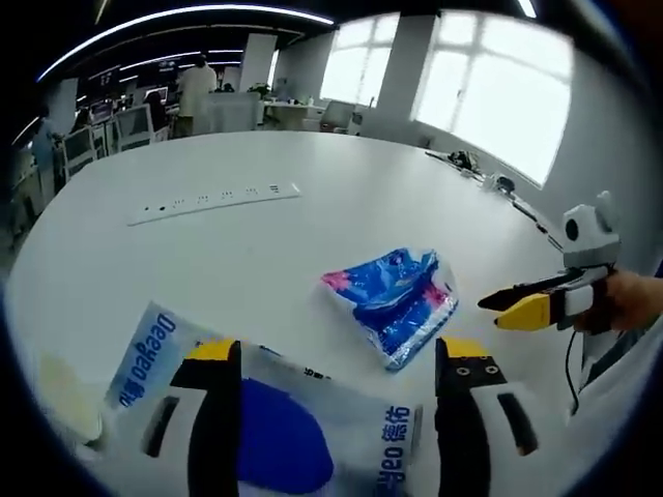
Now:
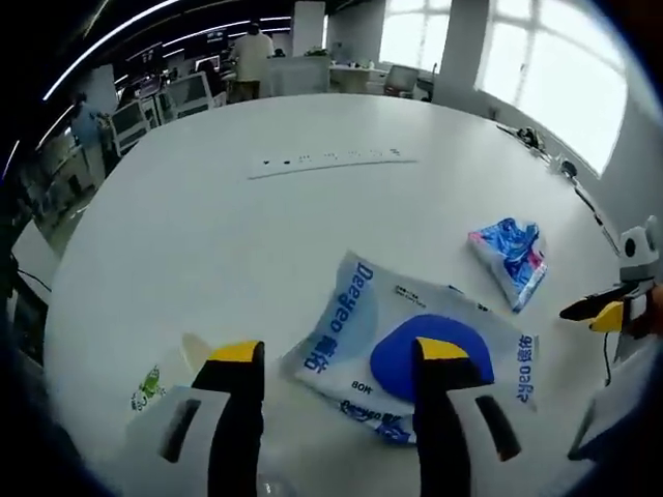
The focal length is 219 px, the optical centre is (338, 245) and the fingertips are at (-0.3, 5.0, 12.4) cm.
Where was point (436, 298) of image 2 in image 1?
[248, 360]
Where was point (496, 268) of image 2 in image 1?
[348, 319]
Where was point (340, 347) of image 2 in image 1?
[146, 394]
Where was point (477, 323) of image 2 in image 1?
[305, 394]
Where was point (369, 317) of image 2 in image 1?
[171, 369]
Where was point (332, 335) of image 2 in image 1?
[137, 381]
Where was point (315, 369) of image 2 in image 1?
[128, 407]
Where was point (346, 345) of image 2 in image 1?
[149, 392]
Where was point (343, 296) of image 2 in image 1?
[140, 346]
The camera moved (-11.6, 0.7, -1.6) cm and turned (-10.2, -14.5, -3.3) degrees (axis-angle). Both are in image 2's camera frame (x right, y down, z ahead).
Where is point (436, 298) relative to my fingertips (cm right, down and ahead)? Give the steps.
Same point in image 1: (248, 360)
Lens distortion: too large to triangulate
Estimated depth ~ 16.7 cm
Right of the camera ~ 8.2 cm
Down from the camera ~ 4.4 cm
From the fingertips = (right, down, depth) - fingertips = (8.2, 4.4, 16.7) - (-0.3, 5.0, 12.4) = (8.5, -0.6, 4.3) cm
Is that point where the fingertips would close? no
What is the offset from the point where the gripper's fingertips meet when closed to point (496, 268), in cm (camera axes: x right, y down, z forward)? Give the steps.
Same point in image 1: (348, 319)
Lens distortion: too large to triangulate
Estimated depth ~ 18.3 cm
Right of the camera ~ 16.4 cm
Down from the camera ~ 2.4 cm
From the fingertips = (right, down, depth) - fingertips = (16.4, 2.4, 18.3) - (-0.3, 5.0, 12.4) = (16.7, -2.6, 5.9) cm
Is that point where the fingertips would close? no
